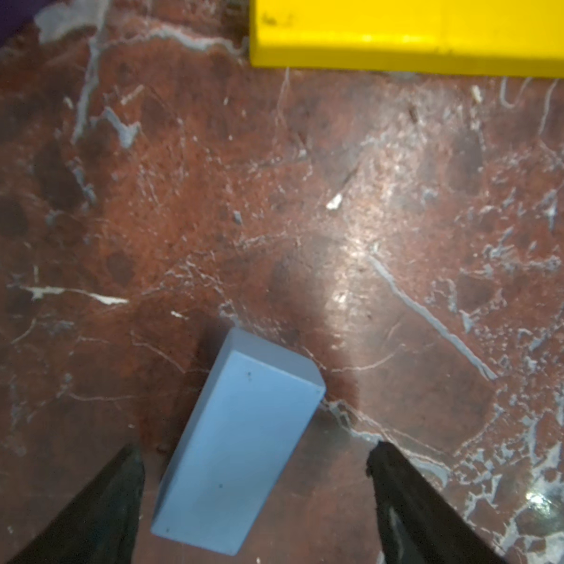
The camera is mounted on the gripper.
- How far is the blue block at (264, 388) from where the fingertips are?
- Something like 0.026 m.
